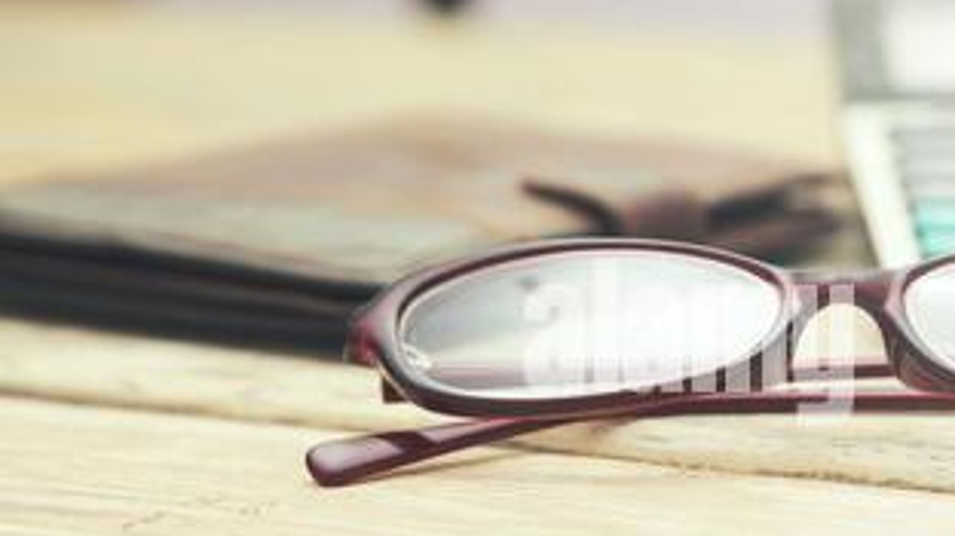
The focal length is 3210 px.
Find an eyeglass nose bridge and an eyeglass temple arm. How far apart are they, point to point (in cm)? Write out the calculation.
Eyeglass nose bridge: at (846, 295), depth ≈ 46.6 cm
Eyeglass temple arm: at (509, 427), depth ≈ 45.4 cm
Offset in the image plane ≈ 5.2 cm
Depth offset = 46.6 - 45.4 = 1.2 cm
Total distance = √(offset in the image plane² + depth offset²) = √(5.2² + 1.2²) = 5.3 cm
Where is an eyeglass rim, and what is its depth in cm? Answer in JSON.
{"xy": [889, 320], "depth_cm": 46.2}
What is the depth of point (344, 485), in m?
0.44
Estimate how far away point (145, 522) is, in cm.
42.3
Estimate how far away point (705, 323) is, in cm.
47.0
